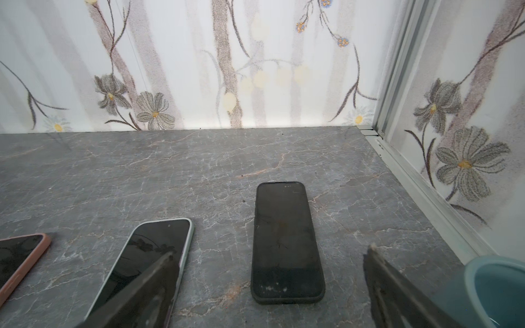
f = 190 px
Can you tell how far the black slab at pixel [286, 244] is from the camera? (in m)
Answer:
Approximately 0.216 m.
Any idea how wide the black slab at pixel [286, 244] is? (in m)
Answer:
Approximately 0.074 m.
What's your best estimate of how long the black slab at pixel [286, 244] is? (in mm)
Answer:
Approximately 147 mm.
